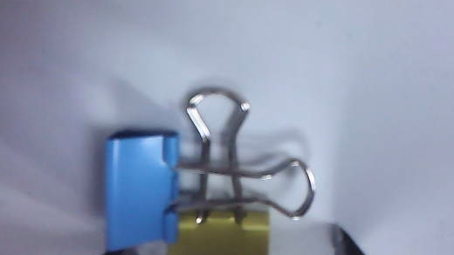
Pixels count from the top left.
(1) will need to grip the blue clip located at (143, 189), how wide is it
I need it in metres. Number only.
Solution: 0.016
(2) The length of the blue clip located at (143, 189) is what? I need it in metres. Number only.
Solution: 0.026
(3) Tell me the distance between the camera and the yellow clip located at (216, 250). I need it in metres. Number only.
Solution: 0.097
